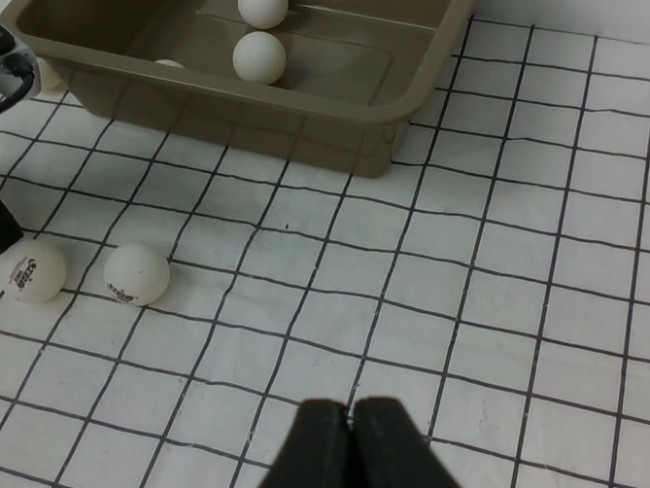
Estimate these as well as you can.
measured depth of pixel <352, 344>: 52.2 cm
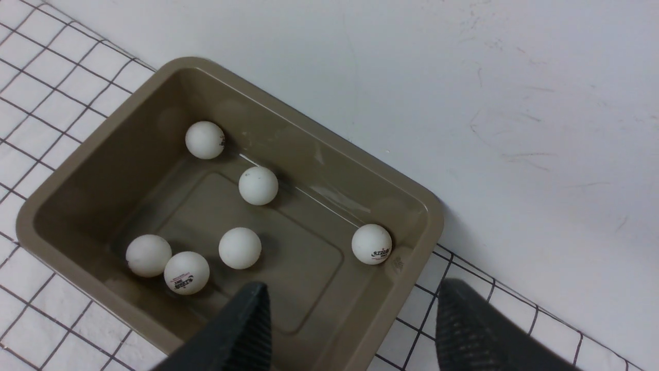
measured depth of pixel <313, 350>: 44.3 cm
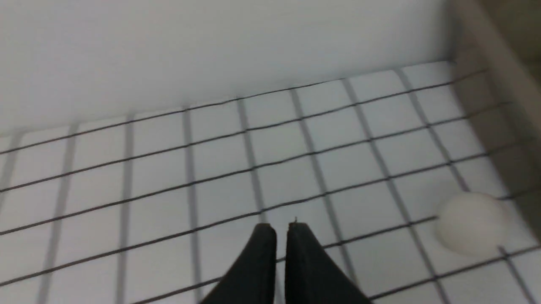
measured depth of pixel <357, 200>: 27.8 cm
